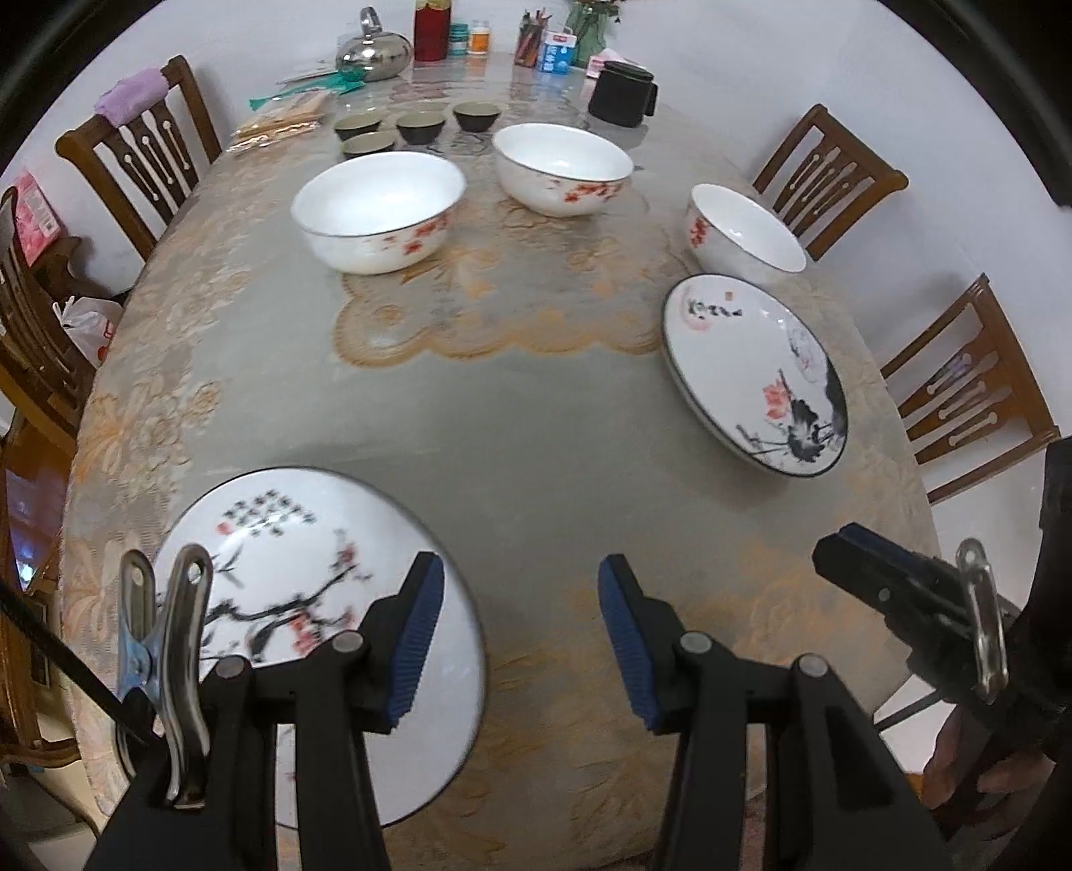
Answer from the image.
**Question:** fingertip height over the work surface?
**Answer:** approx. 3 inches

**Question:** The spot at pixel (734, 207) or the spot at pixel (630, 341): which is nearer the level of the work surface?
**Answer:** the spot at pixel (630, 341)

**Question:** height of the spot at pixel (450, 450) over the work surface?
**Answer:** approx. 0 inches

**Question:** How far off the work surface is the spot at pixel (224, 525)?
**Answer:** approx. 1 inch

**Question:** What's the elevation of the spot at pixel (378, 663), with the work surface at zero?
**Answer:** approx. 5 inches

